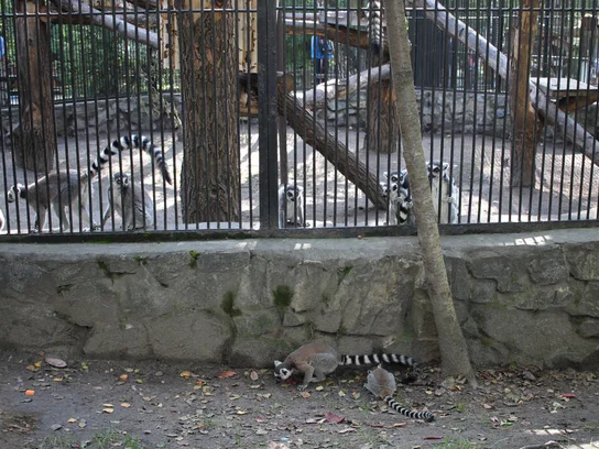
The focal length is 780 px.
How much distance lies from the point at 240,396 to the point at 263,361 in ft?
1.40

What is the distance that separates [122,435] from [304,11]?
2.91m

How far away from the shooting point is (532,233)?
5.76 meters

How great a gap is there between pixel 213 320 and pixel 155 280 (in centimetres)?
50

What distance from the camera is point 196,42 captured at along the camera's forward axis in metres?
7.39

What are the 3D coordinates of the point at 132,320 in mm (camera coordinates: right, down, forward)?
(-1188, 686, 5528)

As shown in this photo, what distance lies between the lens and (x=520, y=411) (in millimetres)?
5046

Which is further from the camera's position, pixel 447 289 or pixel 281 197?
pixel 281 197

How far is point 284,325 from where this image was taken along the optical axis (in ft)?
18.2

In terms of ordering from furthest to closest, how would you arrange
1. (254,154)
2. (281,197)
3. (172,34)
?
(254,154), (281,197), (172,34)

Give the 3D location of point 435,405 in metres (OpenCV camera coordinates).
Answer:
(0.89, 1.19, 5.11)

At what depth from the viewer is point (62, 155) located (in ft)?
50.2

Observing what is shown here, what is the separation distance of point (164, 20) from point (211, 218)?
2.03 meters

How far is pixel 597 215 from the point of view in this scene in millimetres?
5925

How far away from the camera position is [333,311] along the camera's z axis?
5.51 metres

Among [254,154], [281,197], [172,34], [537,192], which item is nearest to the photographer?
[172,34]

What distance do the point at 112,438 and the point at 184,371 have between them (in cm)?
114

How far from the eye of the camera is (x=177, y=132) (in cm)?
1518

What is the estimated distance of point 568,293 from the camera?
561 cm

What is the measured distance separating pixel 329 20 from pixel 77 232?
5.74 m

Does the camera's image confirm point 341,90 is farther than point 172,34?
Yes

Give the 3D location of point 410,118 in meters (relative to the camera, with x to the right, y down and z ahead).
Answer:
(0.69, -0.66, 4.85)

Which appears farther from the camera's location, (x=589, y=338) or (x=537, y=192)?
(x=537, y=192)
